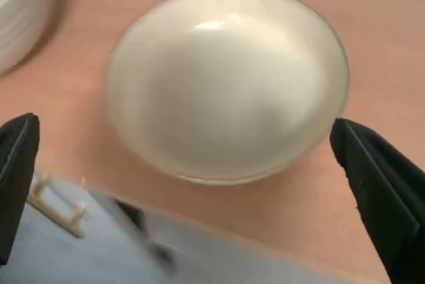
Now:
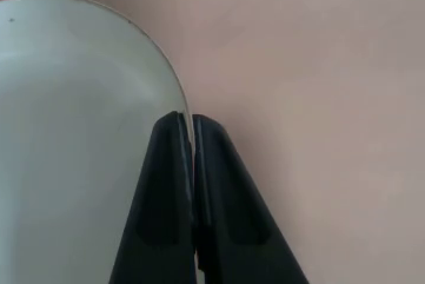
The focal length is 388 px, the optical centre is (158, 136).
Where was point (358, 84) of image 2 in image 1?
out of view
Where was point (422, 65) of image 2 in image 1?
out of view
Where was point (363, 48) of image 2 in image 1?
out of view
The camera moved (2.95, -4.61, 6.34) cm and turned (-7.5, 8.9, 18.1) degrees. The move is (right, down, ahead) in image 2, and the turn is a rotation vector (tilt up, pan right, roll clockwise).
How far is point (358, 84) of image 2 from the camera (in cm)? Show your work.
In image 1: out of view, so can't triangulate
Estimated depth ≈ 16.3 cm
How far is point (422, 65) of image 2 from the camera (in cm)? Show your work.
In image 1: out of view, so can't triangulate
Estimated depth ≈ 16.3 cm
